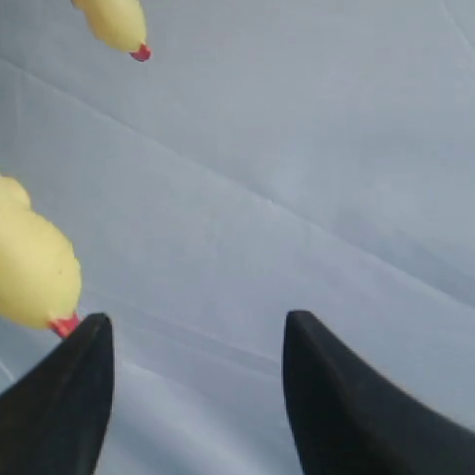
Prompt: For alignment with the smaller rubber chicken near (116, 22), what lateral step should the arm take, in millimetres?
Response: Left by 50 mm

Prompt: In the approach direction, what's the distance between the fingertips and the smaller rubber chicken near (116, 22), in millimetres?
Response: About 240 mm

